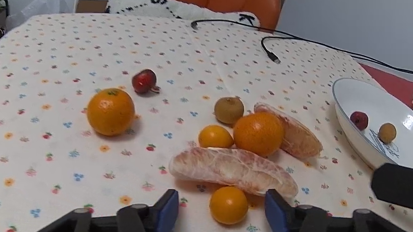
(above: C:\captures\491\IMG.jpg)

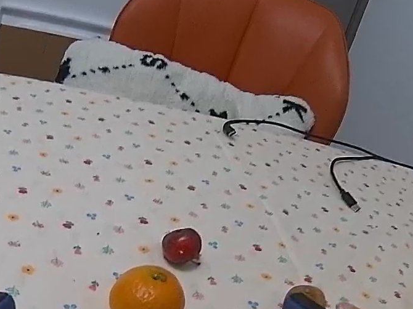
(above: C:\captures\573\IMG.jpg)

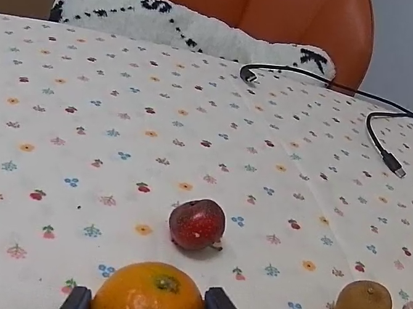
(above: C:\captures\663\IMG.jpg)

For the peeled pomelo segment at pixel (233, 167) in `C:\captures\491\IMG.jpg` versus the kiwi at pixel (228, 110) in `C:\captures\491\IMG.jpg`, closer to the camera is the peeled pomelo segment.
